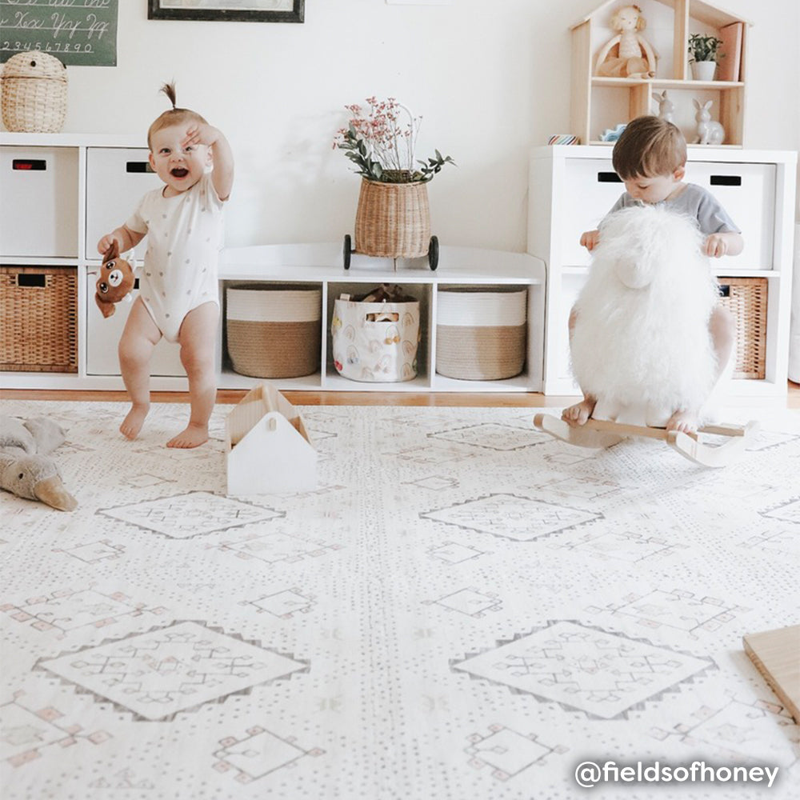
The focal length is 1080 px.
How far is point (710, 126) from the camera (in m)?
3.19
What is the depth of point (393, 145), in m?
3.23
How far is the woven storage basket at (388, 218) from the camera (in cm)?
305.3
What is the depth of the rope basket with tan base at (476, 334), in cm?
307.6
